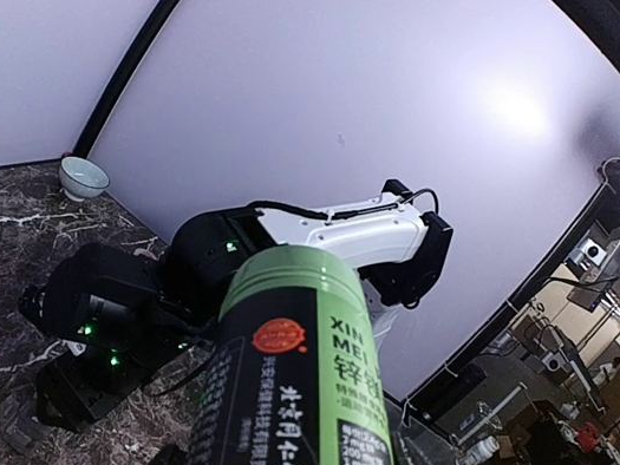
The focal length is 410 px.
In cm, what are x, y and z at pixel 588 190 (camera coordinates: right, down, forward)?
(61.4, -9.6, 74.6)

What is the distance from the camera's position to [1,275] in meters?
0.448

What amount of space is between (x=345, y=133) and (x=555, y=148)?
1.488ft

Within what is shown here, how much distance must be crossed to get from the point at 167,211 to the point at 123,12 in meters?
0.466

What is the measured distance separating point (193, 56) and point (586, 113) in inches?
34.23

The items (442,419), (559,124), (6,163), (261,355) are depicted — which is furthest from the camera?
(442,419)

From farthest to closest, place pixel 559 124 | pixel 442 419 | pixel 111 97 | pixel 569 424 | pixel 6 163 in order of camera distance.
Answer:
1. pixel 569 424
2. pixel 442 419
3. pixel 111 97
4. pixel 559 124
5. pixel 6 163

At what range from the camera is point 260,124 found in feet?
2.718

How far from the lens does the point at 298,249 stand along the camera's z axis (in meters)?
0.131

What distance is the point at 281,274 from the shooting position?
0.119 meters

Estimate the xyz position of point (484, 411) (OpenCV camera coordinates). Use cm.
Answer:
(45.5, 44.9, 90.4)

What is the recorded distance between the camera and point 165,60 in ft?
2.719

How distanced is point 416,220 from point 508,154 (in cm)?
49.0

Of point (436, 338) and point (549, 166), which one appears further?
point (436, 338)

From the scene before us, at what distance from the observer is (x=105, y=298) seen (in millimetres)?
230

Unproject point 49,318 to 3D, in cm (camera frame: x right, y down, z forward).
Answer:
(-17.6, 5.7, 23.0)

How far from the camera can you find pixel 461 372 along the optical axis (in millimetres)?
868

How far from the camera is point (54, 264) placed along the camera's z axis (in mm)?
544

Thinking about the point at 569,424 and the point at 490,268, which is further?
the point at 569,424

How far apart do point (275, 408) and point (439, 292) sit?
0.823 m

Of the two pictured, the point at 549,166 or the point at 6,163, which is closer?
the point at 6,163

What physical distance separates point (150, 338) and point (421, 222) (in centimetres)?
28.1

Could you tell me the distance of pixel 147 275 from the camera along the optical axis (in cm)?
26.6
